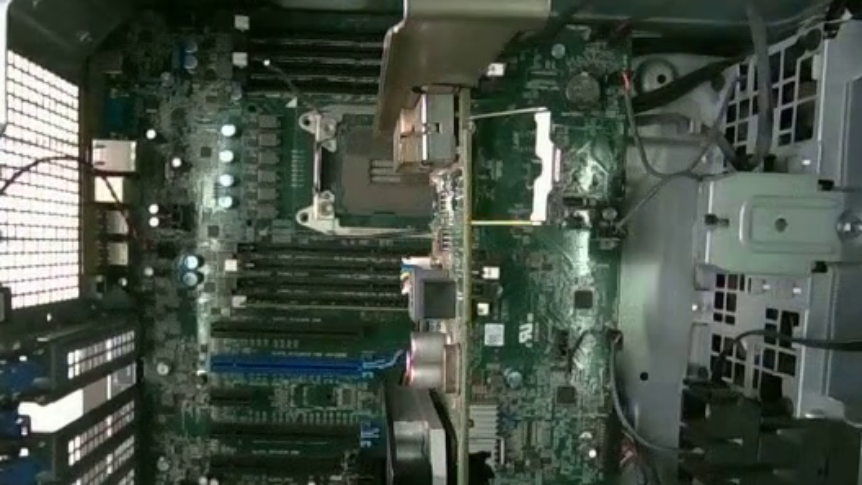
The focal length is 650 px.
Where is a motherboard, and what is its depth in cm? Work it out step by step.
Position in the image: (283, 229)
Edges: (124, 279), (617, 261)
Size in pixels = √((617 − 124)² + (279 − 261)²) = 493 px
True size ≈ 29.2 cm
Distance from the camera = focal length × true size / size in pixels = 650 × 29.2 / 493 = 38.5 cm
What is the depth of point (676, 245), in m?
0.40
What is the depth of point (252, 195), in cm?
37.7
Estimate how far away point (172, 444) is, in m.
0.39
